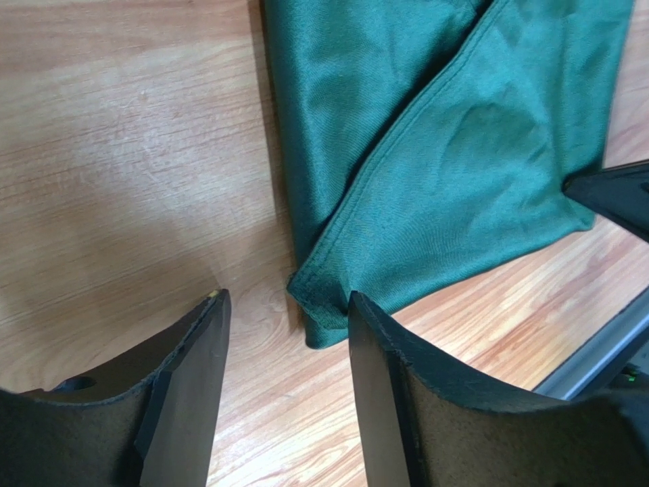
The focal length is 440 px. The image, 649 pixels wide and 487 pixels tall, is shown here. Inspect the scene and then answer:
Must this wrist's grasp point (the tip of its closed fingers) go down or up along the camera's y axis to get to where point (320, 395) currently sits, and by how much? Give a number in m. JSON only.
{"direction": "down", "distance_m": 0.047}

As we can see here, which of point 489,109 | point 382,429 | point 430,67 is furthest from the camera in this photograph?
point 489,109

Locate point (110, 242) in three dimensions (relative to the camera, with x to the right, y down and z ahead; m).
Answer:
(-0.063, 0.000, 0.124)

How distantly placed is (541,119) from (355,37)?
13.2 centimetres

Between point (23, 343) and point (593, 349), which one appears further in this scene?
point (593, 349)

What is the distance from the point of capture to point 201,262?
0.471 ft

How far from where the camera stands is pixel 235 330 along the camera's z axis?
15.8cm

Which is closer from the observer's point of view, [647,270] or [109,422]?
[109,422]

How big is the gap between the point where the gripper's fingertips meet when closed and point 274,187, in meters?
0.041

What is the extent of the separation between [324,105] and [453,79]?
2.78 inches

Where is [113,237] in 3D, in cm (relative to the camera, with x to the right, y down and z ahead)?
(-6.2, -0.2, 12.4)

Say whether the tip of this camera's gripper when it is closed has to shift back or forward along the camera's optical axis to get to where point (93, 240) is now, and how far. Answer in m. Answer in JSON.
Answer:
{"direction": "back", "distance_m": 0.028}

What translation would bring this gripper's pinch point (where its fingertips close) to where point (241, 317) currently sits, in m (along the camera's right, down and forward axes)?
(-0.018, 0.007, 0.010)

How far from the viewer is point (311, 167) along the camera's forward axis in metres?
0.153

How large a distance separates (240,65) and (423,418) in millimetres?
115

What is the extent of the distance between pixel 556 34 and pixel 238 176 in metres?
0.190

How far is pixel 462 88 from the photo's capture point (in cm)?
19.5

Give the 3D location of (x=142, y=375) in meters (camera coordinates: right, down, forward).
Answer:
(-0.033, 0.024, 0.076)

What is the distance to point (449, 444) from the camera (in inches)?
2.24

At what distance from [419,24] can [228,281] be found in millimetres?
124

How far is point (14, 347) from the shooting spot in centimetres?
11.4

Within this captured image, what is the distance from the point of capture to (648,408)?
34 mm

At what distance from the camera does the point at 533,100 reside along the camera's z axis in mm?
229

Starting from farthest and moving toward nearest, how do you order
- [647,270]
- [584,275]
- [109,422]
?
[647,270] → [584,275] → [109,422]

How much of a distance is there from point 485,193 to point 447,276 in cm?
4.8

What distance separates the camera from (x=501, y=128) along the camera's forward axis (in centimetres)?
22.0

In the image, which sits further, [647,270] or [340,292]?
[647,270]
